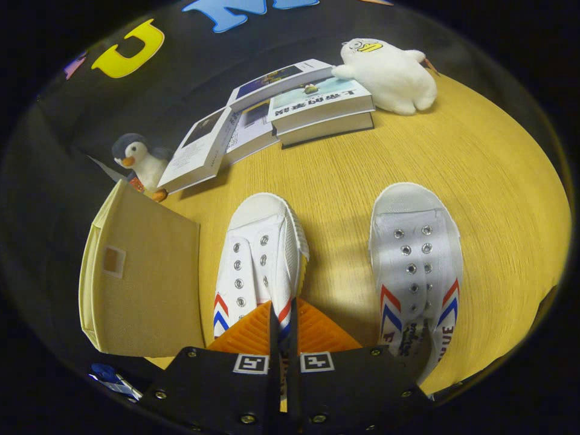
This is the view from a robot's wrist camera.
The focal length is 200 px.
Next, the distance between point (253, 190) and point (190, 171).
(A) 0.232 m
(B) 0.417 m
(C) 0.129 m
C
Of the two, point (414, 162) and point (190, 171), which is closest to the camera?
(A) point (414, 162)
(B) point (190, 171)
A
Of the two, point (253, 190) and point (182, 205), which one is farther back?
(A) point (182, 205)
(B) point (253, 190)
A
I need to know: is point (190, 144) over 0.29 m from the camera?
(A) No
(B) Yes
B
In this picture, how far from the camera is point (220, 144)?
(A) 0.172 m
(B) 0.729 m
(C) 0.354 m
C
